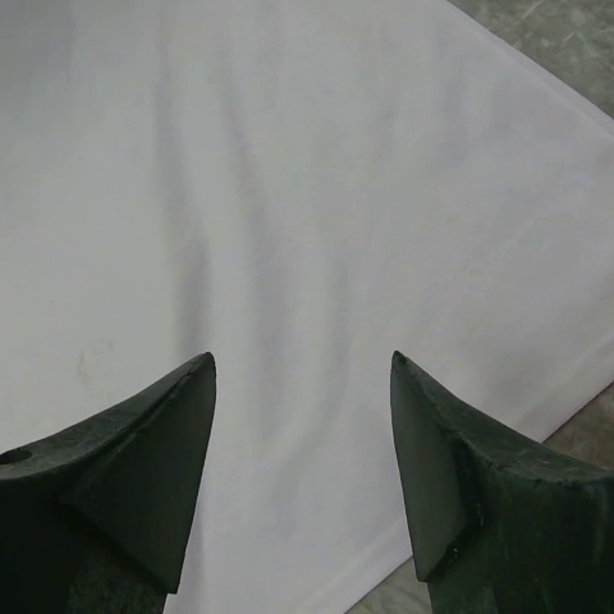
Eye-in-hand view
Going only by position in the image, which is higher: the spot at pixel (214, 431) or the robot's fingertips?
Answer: The robot's fingertips.
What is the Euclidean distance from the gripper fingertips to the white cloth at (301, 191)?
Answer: 174 millimetres.
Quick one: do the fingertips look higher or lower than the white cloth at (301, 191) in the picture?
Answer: Lower.
